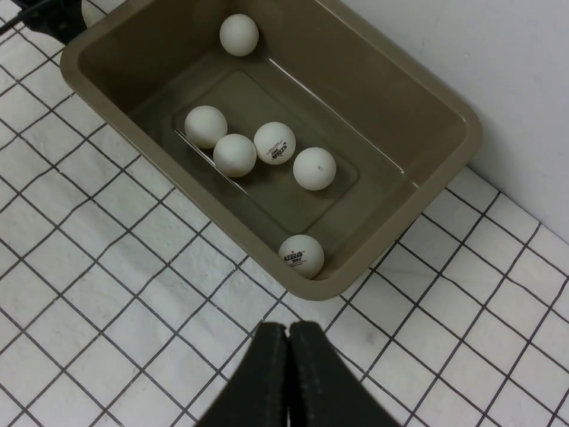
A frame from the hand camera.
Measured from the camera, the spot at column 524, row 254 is 0.52 m away.
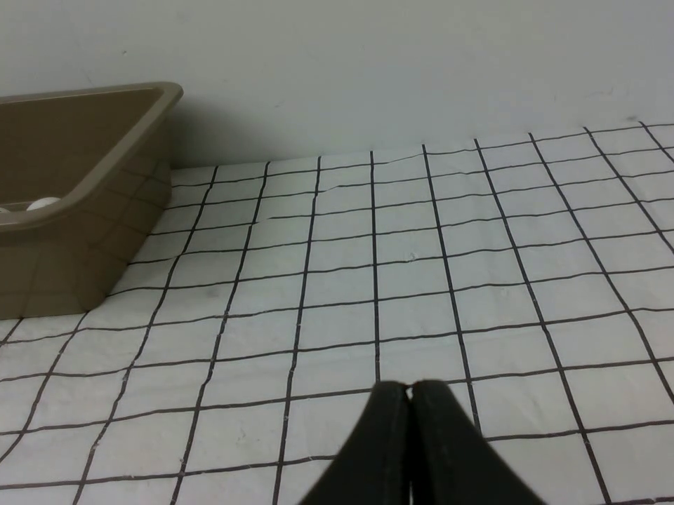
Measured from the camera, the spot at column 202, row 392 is 0.36 m away.
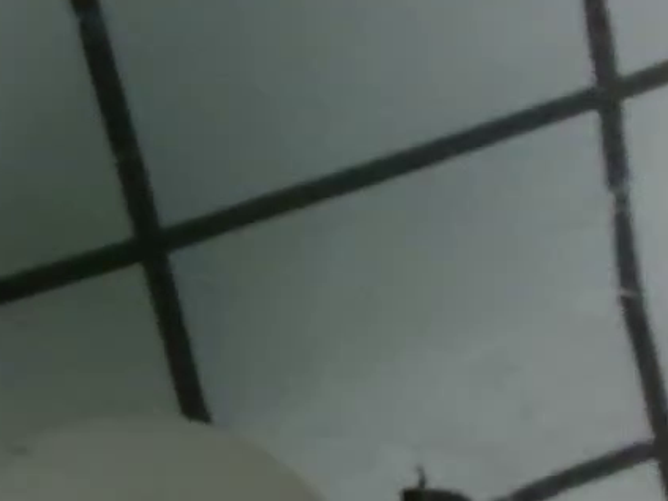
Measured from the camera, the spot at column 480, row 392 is 0.15 m away.
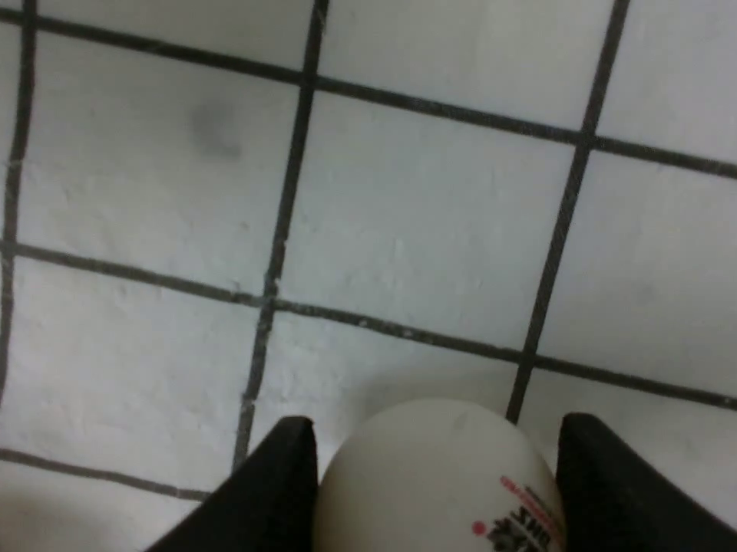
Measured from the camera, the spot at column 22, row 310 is 0.13 m away.
